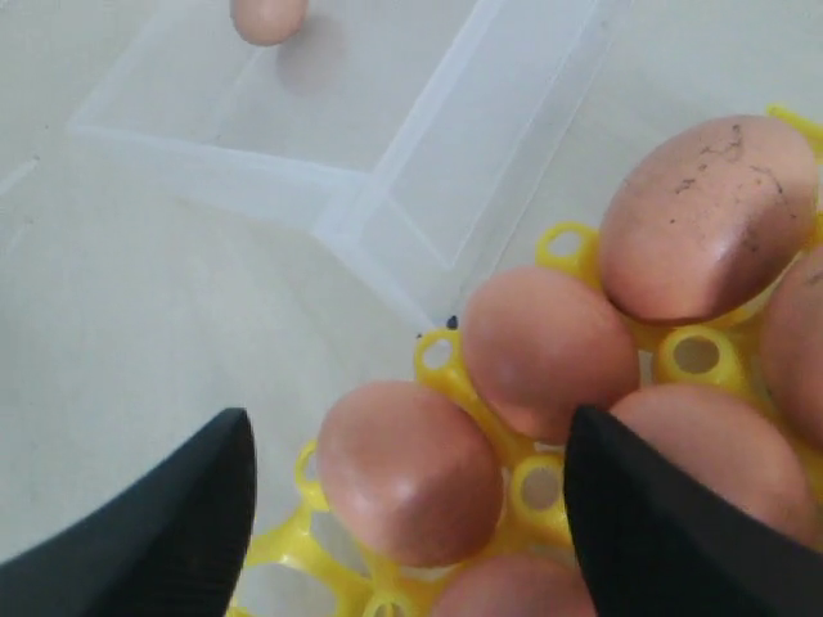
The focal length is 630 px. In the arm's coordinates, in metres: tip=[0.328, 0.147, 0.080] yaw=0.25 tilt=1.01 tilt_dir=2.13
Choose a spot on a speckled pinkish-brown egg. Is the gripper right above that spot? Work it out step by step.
Speckled pinkish-brown egg: at (409, 469)
Where the gripper would land: (478, 501)
Offset right in the image ≈ -0.012 m
Offset up in the image ≈ 0.005 m
Image right, in the arm's axes = (cos(yaw), sin(yaw)) = (cos(0.25), sin(0.25)) = (0.969, 0.247)
Image up, in the arm's axes = (-sin(yaw), cos(yaw)) = (-0.247, 0.969)
Move = offset right · image right + offset up · image up = -0.012 · (0.969, 0.247) + 0.005 · (-0.247, 0.969) = (-0.013, 0.002) m
Goal = tip + move = (0.328, 0.147) + (-0.013, 0.002) = (0.315, 0.149) m
Distance to move = √((-0.013)² + 0.002²) = 0.013 m
Lined up (within 0.02 m)? 0.013 < 0.02, so yes
